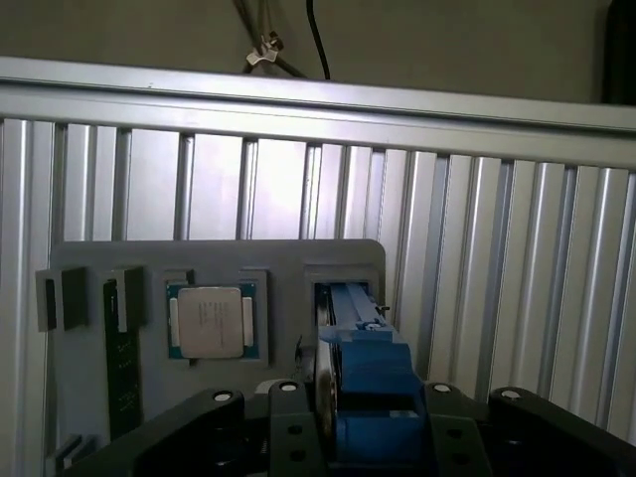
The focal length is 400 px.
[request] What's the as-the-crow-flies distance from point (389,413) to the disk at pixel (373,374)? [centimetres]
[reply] 1.2
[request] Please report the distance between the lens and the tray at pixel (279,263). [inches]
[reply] 9.3
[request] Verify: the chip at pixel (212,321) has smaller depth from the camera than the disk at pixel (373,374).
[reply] Nope
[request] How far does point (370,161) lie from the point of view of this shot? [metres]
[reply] 0.244
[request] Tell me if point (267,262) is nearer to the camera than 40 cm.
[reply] Yep
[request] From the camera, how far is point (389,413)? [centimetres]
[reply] 10.7
